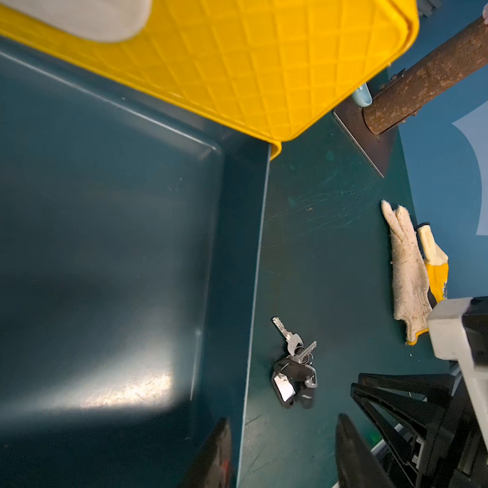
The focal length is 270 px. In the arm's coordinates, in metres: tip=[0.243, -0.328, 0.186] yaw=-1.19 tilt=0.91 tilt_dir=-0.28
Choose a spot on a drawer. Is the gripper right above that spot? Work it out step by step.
Drawer: pixel (67, 212)
Going straight down, the gripper lands at: (182, 369)
Error right in the picture ≈ -0.070 m
Error up in the picture ≈ 0.081 m
Picture right, in the arm's axes = (cos(yaw), sin(yaw)) = (cos(-1.19), sin(-1.19)) = (0.372, -0.928)
Picture up, in the arm's axes = (-sin(yaw), cos(yaw)) = (0.928, 0.372)
Move = error right × picture right + error up × picture up = -0.070 × (0.372, -0.928) + 0.081 × (0.928, 0.372) = (0.049, 0.095) m
Goal = tip + move = (0.243, -0.328) + (0.049, 0.095) = (0.292, -0.233) m
Length of the move = √(0.049² + 0.095²) = 0.107 m
Lined up (within 0.02 m)? 0.107 ≥ 0.02, so no
